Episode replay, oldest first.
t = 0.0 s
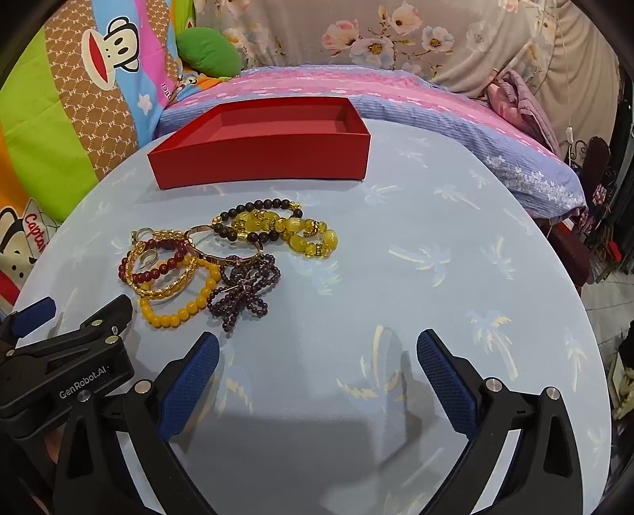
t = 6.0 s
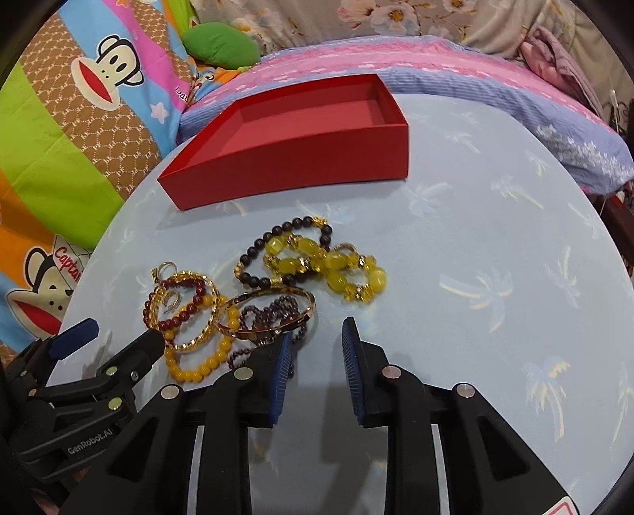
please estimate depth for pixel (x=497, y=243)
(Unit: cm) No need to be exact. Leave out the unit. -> 14
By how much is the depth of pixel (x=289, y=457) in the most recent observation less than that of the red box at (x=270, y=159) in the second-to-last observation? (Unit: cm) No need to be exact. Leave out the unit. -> 12
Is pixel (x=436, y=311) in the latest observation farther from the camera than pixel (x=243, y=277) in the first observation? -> no
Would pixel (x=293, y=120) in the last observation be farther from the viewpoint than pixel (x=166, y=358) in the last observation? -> yes
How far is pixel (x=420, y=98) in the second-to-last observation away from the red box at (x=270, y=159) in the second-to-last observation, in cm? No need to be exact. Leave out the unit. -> 59
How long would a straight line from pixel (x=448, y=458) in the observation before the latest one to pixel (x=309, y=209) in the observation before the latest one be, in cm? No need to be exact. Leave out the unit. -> 21
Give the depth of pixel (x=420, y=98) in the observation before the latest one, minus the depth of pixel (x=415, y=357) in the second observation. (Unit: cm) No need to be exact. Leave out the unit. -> 42
